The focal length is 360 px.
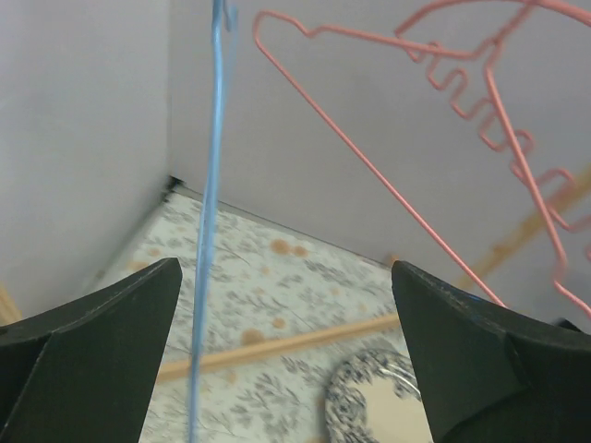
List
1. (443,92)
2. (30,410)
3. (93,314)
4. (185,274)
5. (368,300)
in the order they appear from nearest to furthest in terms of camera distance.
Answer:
(30,410)
(93,314)
(443,92)
(185,274)
(368,300)

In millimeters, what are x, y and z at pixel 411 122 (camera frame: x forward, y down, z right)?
(565, -161, 193)

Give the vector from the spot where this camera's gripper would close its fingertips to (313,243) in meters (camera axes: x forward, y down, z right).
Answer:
(0.602, 0.020, 0.054)

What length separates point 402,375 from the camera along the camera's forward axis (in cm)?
59.2

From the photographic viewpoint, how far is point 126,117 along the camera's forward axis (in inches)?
21.02

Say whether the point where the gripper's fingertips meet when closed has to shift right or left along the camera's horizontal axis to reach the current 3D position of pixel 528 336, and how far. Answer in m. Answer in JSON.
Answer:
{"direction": "right", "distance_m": 0.049}

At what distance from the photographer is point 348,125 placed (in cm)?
59.5

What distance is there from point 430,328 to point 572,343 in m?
0.05

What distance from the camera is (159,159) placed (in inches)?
27.67

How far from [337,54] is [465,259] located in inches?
18.74

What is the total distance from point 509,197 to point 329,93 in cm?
35.0

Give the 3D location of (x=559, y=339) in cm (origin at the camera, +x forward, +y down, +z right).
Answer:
(7.0, 2.2, 5.3)

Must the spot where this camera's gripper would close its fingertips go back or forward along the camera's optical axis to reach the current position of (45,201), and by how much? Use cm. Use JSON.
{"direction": "forward", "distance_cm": 28.3}

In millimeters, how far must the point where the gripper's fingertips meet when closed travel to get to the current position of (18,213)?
389

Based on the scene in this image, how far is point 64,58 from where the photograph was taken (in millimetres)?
376

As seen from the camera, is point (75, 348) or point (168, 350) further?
point (168, 350)

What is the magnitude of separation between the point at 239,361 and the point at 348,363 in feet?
0.57

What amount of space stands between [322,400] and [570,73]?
56.5cm

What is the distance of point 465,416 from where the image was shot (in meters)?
0.09

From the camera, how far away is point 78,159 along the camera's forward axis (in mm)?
463

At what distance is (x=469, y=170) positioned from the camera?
59.3 centimetres

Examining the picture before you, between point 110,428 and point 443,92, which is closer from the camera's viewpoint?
point 110,428

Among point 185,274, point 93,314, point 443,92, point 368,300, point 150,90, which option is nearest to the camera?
point 93,314

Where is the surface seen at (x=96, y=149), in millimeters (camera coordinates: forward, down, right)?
(494, -104, -263)

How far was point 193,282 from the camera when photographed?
62.1 cm

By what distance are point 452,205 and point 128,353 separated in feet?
2.12

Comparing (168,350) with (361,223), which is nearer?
(168,350)
